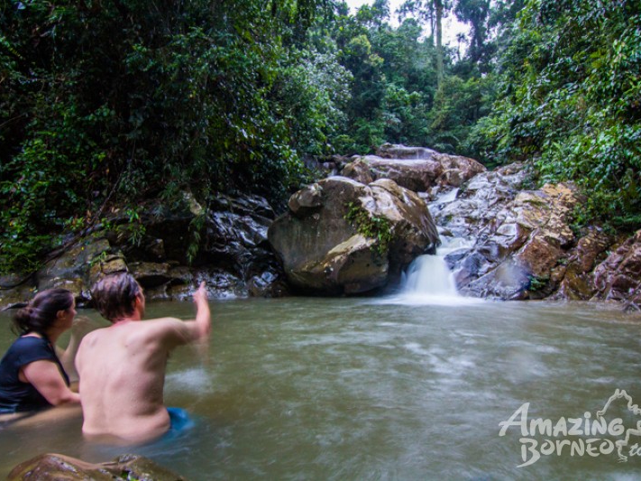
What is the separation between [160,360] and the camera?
2.13 metres

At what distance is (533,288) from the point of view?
7.62 meters

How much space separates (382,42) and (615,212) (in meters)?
20.5

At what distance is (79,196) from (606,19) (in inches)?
420

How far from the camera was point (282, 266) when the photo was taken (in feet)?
29.6

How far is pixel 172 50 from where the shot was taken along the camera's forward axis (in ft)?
23.8

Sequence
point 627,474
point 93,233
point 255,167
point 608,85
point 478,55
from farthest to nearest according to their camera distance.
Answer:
point 478,55
point 255,167
point 93,233
point 608,85
point 627,474

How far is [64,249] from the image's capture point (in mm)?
7670

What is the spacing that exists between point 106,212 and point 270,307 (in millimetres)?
4015

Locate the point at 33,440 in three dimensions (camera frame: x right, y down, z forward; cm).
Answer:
(-156, 109, 223)

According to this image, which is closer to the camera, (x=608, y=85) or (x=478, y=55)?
(x=608, y=85)

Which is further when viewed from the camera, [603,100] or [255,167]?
[255,167]

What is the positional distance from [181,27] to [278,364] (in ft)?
22.6

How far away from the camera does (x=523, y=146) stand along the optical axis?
11468 mm

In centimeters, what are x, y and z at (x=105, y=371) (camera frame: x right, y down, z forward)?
(-108, 65, 205)

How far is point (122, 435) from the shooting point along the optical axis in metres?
2.06

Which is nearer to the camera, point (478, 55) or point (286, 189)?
point (286, 189)

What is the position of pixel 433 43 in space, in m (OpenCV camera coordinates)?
(9.09, -15.84, 32.64)

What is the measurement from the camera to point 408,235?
8.39 metres

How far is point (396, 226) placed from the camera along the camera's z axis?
26.6 feet

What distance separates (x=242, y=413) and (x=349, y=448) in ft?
2.69

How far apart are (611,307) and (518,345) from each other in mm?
3103

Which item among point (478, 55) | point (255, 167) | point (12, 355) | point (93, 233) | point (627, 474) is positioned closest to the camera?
point (627, 474)
